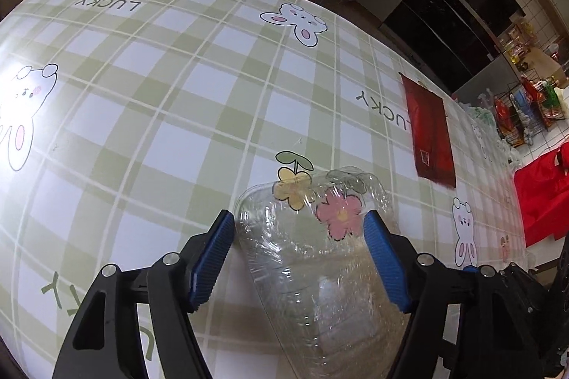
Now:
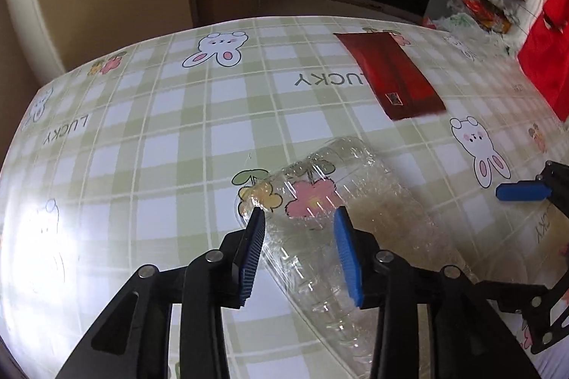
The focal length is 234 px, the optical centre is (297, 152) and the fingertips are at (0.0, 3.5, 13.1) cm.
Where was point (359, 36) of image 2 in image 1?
[418, 87]
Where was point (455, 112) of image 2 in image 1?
[459, 193]
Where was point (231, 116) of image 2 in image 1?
[294, 92]
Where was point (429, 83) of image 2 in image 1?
[453, 160]
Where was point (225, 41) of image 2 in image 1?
[306, 19]
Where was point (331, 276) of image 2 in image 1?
[322, 294]
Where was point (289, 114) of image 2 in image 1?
[344, 121]
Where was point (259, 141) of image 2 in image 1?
[313, 132]
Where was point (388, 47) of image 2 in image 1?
[437, 111]
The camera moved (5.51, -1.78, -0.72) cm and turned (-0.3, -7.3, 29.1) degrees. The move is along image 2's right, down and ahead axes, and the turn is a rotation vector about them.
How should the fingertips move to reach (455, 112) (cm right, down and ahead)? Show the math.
In image 1: (459, 193)
Lens distortion: too large to triangulate
Estimated depth ≈ 23.4 cm
Right of the camera ≈ 19.2 cm
Down from the camera ≈ -5.0 cm
From the fingertips = (right, down, depth) - fingertips = (19.2, -5.0, 23.4) - (0.0, 3.5, 13.1) = (19.2, -8.5, 10.3) cm
If I closed now, would that point be between the fingertips? no
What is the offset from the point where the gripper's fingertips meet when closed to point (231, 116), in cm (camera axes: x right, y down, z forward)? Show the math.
In image 1: (294, 92)
Lens distortion: small
Without the rotation = (294, 92) rotated by (0.3, 7.3, -29.1) degrees = (293, 92)
Parallax in x = 293 - 231 = 62 px
Pixels from centre = 293 - 297 = -4 px
Depth = (focal length × move right - pixels from centre × move ahead) / parallax = (234 × 5.51 - (-4) × (-0.72)) / 62 = (1289.34 - 2.88) / 62 = 1286.46 / 62 = 20.7 cm
Right of the camera ≈ -6.1 cm
Down from the camera ≈ -3.4 cm
From the fingertips = (right, down, depth) - fingertips = (-6.1, -3.4, 20.7) - (0.0, 3.5, 13.1) = (-6.1, -6.9, 7.6) cm
If I closed now, would that point be between the fingertips? no
